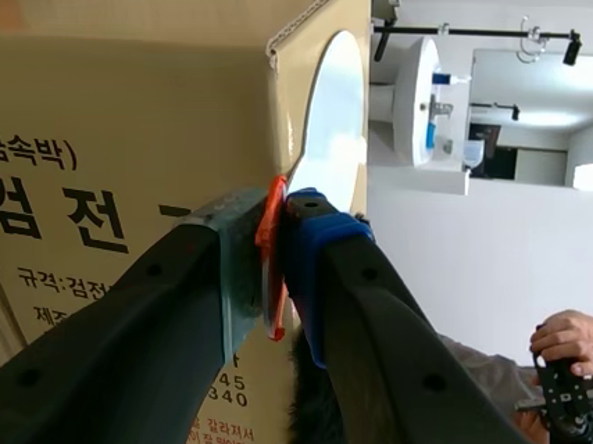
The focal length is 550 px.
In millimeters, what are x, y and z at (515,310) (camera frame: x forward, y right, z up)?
(2422, 993, -399)

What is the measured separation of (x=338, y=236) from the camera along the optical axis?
0.102 meters

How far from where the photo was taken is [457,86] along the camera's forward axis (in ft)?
7.929

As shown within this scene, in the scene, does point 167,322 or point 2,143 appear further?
point 2,143

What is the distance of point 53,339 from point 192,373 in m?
0.026

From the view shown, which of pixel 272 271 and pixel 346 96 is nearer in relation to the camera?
pixel 272 271

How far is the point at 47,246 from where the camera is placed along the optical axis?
16.5 cm

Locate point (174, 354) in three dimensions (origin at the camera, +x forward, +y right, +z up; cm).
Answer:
(8.4, -1.8, -2.0)

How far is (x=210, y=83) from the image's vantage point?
0.116m

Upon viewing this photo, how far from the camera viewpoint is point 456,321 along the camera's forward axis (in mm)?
2507

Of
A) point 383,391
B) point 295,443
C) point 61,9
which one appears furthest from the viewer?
point 295,443

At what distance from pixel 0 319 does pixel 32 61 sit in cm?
10.4

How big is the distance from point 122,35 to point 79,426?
0.280 feet

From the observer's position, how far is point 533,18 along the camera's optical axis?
2.262 metres

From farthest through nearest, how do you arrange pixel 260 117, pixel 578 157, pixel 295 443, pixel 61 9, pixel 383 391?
pixel 578 157
pixel 295 443
pixel 61 9
pixel 260 117
pixel 383 391

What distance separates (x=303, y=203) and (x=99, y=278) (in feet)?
0.265

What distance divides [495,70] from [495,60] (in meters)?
0.049

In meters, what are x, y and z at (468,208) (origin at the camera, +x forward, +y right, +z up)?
(2.440, 0.786, 0.061)

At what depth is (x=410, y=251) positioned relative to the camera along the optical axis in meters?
2.533

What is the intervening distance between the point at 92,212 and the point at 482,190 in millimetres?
2441

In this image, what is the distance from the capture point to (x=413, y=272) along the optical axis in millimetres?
2538

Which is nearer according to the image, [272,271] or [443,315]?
[272,271]

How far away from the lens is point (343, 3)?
15.0 centimetres
